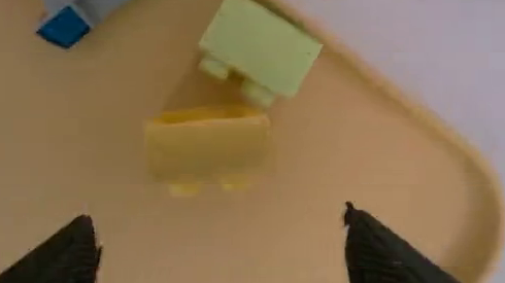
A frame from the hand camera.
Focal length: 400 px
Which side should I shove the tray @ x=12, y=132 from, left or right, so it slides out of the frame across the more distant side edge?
Left.
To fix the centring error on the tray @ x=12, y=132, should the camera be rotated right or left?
Left.
